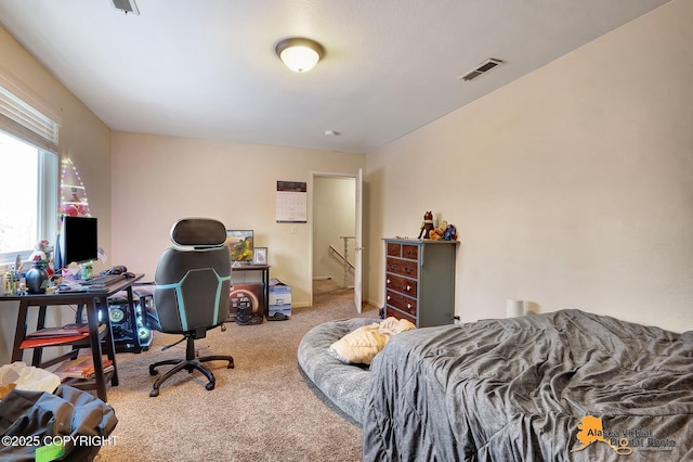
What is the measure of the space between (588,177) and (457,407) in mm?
1866

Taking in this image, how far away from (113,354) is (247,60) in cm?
242

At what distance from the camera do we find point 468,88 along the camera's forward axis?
270 centimetres

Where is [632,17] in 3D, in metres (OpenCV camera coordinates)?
(1.69, -1.26, 1.80)

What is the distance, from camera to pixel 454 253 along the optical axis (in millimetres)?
3250

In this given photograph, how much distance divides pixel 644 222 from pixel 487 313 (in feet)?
4.52

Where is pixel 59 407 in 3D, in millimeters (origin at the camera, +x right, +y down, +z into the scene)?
(-1081, 661, 1143)

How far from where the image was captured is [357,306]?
179 inches

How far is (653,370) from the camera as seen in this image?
1.22m

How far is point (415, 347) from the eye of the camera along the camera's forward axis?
1438mm

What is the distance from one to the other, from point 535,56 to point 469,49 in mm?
526

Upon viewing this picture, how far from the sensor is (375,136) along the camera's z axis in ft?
13.7

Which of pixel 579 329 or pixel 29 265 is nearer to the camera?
pixel 579 329

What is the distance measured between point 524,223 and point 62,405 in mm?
2966

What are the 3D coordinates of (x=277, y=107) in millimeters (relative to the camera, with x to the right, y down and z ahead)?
(-715, -1278, 3160)

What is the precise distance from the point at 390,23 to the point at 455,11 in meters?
0.37

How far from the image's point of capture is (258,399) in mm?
2139

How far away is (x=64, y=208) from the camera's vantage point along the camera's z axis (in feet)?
9.10

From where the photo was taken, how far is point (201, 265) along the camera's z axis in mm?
2318

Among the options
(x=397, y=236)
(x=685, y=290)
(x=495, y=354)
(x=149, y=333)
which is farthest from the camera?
(x=397, y=236)

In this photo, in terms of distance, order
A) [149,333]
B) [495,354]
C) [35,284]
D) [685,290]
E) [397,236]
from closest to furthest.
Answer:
1. [495,354]
2. [685,290]
3. [35,284]
4. [149,333]
5. [397,236]

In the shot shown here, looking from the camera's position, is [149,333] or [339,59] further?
[149,333]
